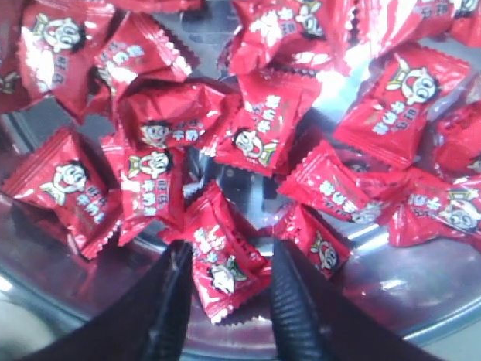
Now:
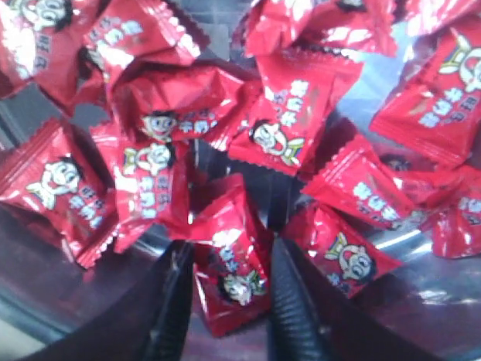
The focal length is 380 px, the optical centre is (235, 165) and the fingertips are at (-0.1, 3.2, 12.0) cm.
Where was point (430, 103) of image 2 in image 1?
[380, 115]
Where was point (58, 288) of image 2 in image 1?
[65, 276]
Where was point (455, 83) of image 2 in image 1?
[398, 98]
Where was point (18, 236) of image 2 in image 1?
[29, 232]
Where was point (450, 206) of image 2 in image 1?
[401, 201]
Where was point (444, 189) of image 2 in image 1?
[393, 186]
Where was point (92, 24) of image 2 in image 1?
[102, 47]
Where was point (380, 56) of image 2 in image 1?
[338, 76]
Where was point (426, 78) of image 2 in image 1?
[376, 94]
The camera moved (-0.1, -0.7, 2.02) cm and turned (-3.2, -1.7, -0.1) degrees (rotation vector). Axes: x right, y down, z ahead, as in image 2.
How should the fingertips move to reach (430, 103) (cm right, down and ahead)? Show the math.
Same point in image 1: (380, 115)
Lens distortion: small
With the camera's turn undone = (380, 115) rotated by (3.2, 1.7, 0.1) degrees = (395, 93)
Parallax in x = 395 - 430 = -35 px
Pixels from centre = 395 - 235 = 160 px
Depth = (focal length * move right - pixels from centre * move ahead) / parallax = (380 * (-0.1) - 160 * 2.02) / (-35) = (-38 - 323.2) / (-35) = -361.2 / (-35) = 10.3 cm
Right of the camera = (x - centre x) * depth / focal length = (430 - 235) * 10.3 / 380 = 5.3 cm
Down from the camera = (y - centre y) * depth / focal length = (103 - 165) * 10.3 / 380 = -1.7 cm
From the fingertips = (right, down, depth) - fingertips = (5.3, -1.7, 10.3) - (-0.1, 3.2, 12.0) = (5.4, -4.9, -1.7) cm
Is that point where the fingertips would close? no
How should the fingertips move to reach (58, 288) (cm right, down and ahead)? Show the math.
Same point in image 1: (65, 276)
Lens distortion: small
With the camera's turn undone = (65, 276) rotated by (3.2, 1.7, 0.1) degrees = (81, 252)
Parallax in y = 252 - 288 = -36 px
Pixels from centre = 252 - 165 = 87 px
Depth = (focal length * move down - pixels from centre * move ahead) / parallax = (380 * (-0.7) - 87 * 2.02) / (-36) = (-266 - 175.74) / (-36) = -441.74 / (-36) = 12.3 cm
Right of the camera = (x - centre x) * depth / focal length = (58 - 235) * 12.3 / 380 = -5.7 cm
Down from the camera = (y - centre y) * depth / focal length = (288 - 165) * 12.3 / 380 = 4.0 cm
From the fingertips = (right, down, depth) - fingertips = (-5.7, 4.0, 12.3) - (-0.1, 3.2, 12.0) = (-5.6, 0.8, 0.3) cm
Is that point where the fingertips would close? no
